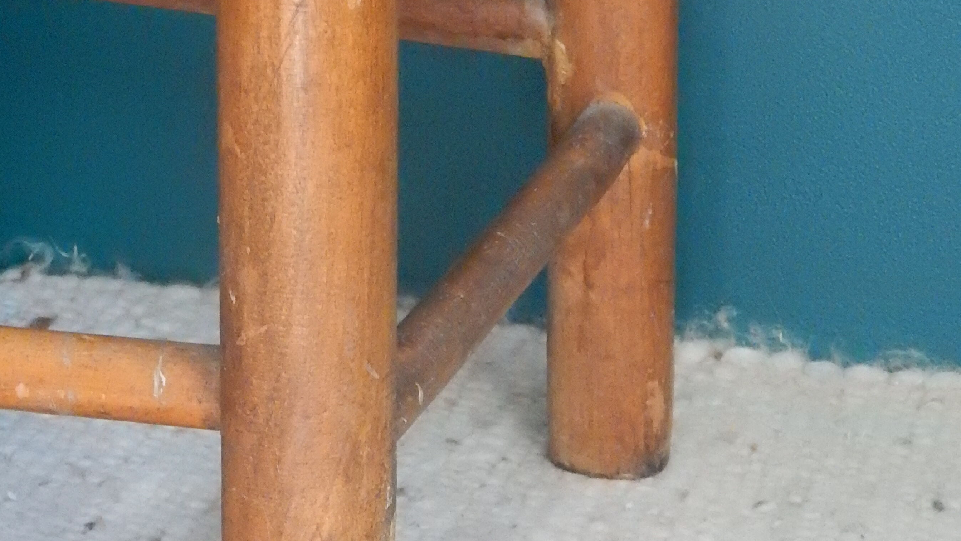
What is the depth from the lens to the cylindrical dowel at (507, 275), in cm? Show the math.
Edge pixels: (629, 107), (396, 387)
Actual span parallel to the image plane: about 10.4 cm
Span in pixels = sqrt((629 - 396)^2 + (387 - 107)^2) = 364 px
Focal length: about 3390 px
Depth = focal length * actual span / span in pixels = 3390 * 10.4 / 364 = 96.9 cm
